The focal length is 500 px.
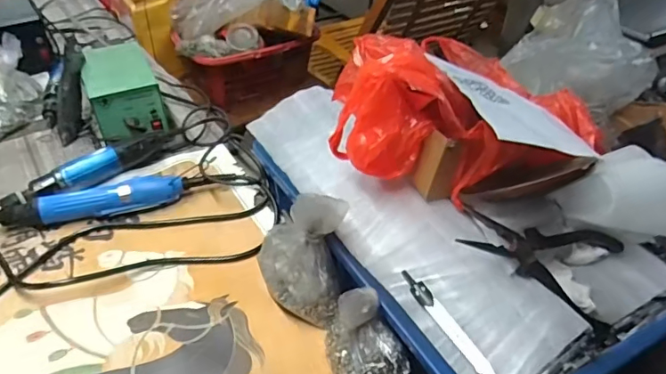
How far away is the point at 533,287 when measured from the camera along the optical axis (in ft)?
1.34

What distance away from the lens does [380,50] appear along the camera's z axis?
0.47 metres

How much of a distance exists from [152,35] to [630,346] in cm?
101.9

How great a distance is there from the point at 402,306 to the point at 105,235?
37.3 centimetres

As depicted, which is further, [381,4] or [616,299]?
[381,4]

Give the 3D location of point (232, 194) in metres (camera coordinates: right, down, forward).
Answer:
(-0.132, 0.010, 0.653)

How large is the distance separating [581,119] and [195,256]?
0.45 m

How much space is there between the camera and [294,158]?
57.9 centimetres

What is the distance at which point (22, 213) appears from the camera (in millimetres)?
590

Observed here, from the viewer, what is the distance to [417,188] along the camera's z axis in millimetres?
502

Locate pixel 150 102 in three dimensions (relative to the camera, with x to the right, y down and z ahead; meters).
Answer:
(-0.260, -0.120, 0.706)

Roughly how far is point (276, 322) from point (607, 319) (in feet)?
0.99

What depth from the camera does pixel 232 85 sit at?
1026mm

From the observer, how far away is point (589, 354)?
0.38m

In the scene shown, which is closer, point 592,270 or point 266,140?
point 592,270

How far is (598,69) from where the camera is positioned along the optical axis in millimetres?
702

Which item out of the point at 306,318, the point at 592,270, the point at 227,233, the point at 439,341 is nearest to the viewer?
the point at 439,341

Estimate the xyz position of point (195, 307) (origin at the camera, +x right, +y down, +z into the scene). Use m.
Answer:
(-0.141, 0.124, 0.510)

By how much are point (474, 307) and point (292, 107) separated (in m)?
0.35

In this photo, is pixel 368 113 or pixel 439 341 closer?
pixel 439 341

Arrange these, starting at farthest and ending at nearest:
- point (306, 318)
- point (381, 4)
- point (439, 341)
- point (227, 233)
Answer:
1. point (381, 4)
2. point (227, 233)
3. point (306, 318)
4. point (439, 341)

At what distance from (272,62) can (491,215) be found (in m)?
0.72

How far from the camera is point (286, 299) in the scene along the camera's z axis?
1.617 ft
